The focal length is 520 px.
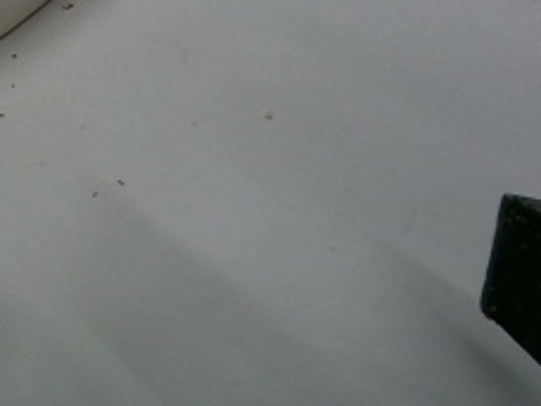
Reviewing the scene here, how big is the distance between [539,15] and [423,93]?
45 millimetres

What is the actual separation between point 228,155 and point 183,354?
0.168ft

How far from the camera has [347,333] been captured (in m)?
0.114

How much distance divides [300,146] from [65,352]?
76 mm

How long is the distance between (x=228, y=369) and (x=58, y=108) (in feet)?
0.284

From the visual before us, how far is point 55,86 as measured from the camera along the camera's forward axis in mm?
144

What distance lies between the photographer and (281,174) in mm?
131

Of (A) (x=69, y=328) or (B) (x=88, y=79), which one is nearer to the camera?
(A) (x=69, y=328)

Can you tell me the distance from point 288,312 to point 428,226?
0.038 m

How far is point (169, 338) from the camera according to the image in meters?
0.112

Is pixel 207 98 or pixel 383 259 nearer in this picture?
pixel 383 259

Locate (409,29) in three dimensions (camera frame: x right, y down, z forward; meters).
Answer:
(0.039, -0.050, 0.154)

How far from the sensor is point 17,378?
10.7 cm

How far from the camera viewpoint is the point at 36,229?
0.403ft

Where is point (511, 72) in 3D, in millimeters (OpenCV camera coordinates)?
(63, -35, 147)

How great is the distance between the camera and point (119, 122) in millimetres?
138

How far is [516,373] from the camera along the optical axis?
112mm

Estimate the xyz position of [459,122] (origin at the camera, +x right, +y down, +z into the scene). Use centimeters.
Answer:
(4.7, -2.1, 13.9)

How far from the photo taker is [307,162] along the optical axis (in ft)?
0.437

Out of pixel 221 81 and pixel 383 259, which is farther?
pixel 221 81
